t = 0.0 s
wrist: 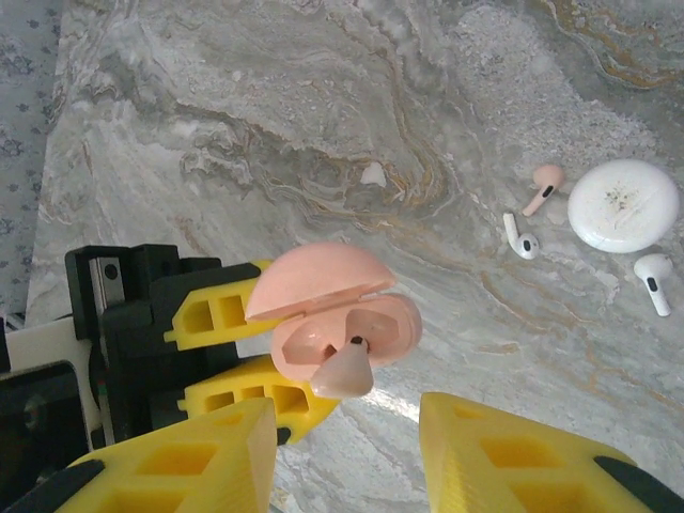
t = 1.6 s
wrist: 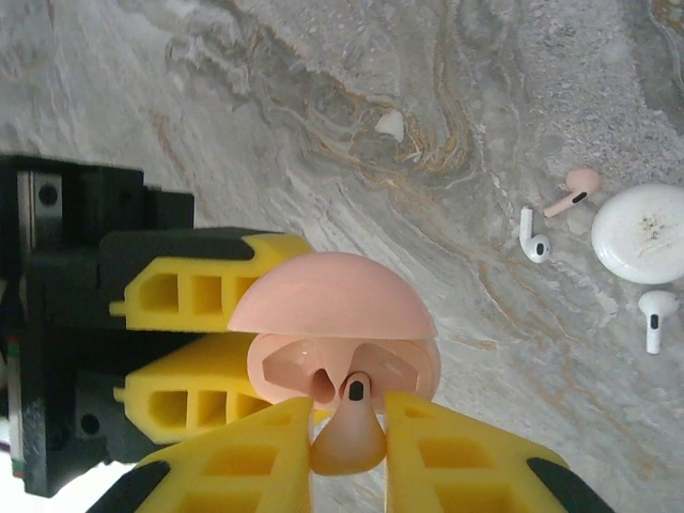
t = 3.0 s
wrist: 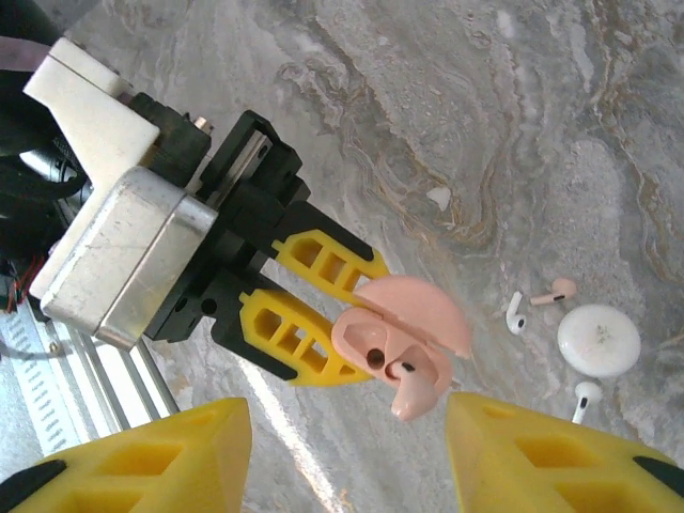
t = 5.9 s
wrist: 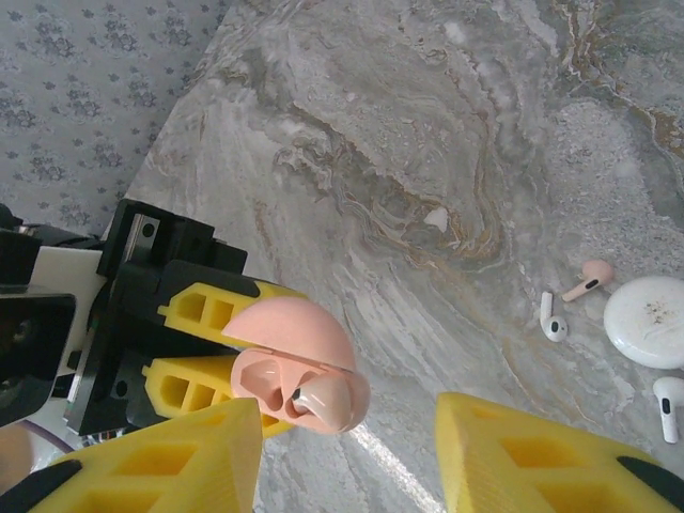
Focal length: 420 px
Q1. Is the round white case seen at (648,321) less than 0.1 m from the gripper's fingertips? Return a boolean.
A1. false

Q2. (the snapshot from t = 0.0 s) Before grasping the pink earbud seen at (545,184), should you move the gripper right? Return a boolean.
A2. true

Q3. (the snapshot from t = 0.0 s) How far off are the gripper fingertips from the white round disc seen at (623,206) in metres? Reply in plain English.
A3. 0.196 m from the fingertips.

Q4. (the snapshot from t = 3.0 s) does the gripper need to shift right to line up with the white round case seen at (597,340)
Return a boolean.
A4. true

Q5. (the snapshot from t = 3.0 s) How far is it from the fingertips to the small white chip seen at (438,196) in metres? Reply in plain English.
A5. Approximately 0.285 m.

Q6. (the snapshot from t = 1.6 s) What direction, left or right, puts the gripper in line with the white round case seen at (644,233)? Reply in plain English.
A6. Right for the white round case seen at (644,233).

